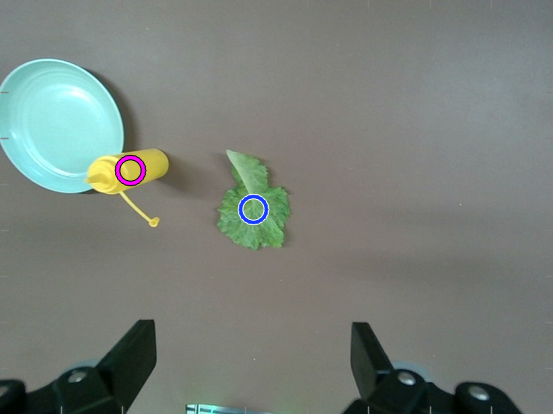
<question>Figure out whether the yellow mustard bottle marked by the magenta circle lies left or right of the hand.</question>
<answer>Left.</answer>
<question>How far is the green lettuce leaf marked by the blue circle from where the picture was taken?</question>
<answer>52.3 centimeters.</answer>
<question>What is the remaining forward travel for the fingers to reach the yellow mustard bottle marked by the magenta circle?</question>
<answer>26.1 centimeters.</answer>
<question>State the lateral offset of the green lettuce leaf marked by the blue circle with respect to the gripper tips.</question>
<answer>2.5 centimeters left.</answer>
